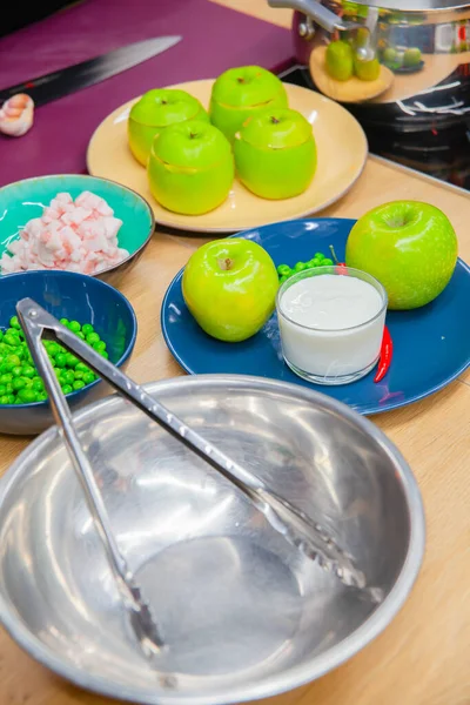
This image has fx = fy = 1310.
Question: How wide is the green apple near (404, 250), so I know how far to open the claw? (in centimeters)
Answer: 8.4 cm

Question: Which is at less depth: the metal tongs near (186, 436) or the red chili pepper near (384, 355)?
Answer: the metal tongs

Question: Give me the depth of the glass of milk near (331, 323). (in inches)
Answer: 37.9 in

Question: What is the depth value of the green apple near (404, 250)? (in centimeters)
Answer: 99.1 cm

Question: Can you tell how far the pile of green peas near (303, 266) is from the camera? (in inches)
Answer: 41.3 in

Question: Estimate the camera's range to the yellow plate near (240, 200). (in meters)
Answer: 1.177 m

